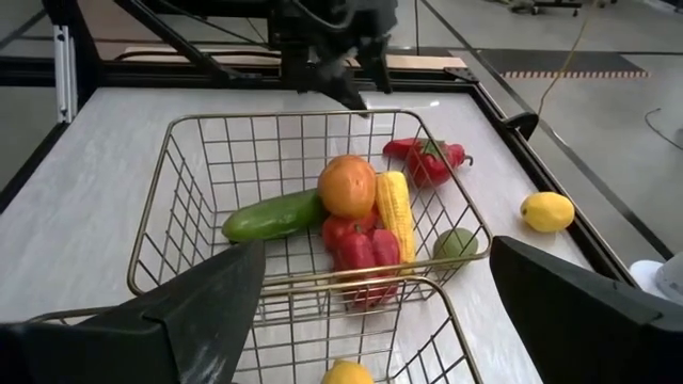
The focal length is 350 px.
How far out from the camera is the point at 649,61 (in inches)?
133.77

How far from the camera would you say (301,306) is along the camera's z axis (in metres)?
0.35

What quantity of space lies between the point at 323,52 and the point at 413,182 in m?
0.21

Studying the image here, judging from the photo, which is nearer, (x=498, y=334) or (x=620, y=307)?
(x=620, y=307)

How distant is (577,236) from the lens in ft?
1.49

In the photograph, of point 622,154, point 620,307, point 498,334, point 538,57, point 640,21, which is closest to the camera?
point 620,307

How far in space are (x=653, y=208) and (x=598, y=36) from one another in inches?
112.94

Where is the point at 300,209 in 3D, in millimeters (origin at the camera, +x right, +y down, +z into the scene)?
(-53, 18, 401)

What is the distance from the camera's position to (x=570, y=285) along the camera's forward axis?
73mm

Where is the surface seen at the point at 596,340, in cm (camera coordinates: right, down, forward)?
(4.9, 2.9, 6.7)

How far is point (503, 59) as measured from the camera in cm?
310.9

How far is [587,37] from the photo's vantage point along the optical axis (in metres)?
3.73

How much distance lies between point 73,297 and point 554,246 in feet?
1.82

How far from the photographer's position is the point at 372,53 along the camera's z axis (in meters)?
0.47

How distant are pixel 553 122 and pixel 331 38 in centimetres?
250.7

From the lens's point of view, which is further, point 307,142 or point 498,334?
point 307,142

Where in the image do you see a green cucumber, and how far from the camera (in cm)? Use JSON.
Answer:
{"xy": [272, 217], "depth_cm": 38.8}

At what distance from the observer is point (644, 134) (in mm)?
2401
